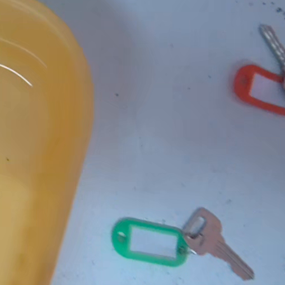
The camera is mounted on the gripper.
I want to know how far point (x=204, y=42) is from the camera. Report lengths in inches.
10 inches

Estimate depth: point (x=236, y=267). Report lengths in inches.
10 inches

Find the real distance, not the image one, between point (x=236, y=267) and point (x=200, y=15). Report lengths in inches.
6 inches

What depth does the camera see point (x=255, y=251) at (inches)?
10 inches

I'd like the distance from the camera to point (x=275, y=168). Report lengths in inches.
11 inches

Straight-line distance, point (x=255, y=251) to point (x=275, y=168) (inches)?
2 inches

